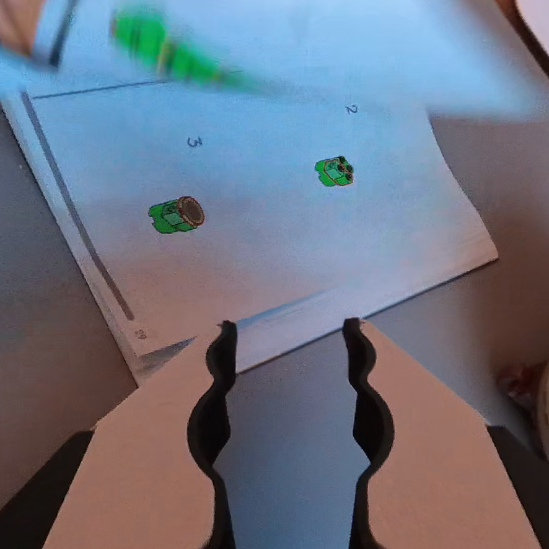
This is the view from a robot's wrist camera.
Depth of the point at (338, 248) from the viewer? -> About 8.2 inches.
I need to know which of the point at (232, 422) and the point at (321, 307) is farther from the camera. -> The point at (321, 307) is more distant.
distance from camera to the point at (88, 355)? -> Maybe 6.3 inches.
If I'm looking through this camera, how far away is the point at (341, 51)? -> It's about 6.1 inches away.
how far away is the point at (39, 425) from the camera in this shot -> It's 5.7 inches away.
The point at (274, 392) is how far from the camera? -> Roughly 6.8 inches.
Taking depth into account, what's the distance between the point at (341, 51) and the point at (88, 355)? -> roughly 4.6 inches
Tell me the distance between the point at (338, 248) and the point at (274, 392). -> Looks like 2.7 inches.
